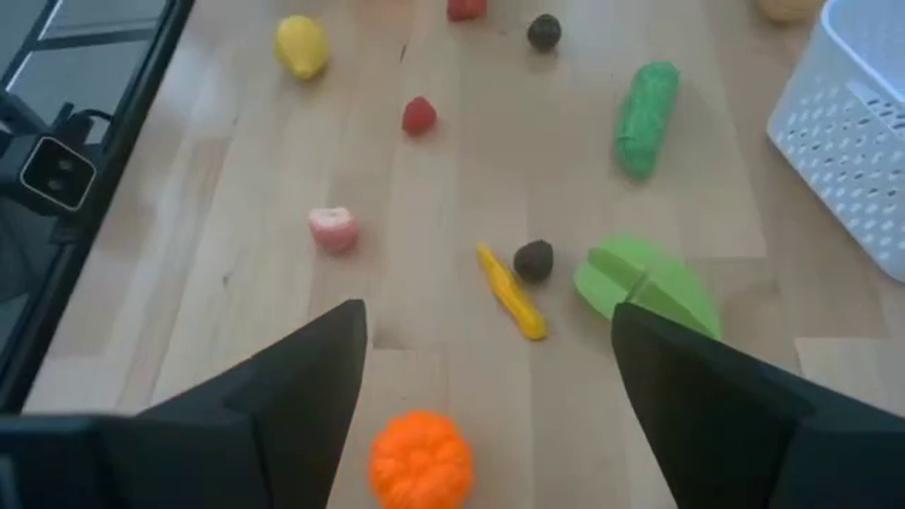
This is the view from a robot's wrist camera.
### The orange toy pumpkin located at column 422, row 472: still ahead of the fingertips after they advance 1.5 inches in the direction they face?
Yes.

### I need to point straight at the orange toy pumpkin located at column 422, row 472. How much left/right, how much up/down, in inches? No need to be exact. Say it as you would aloud.
Left by one inch, then down by four inches.

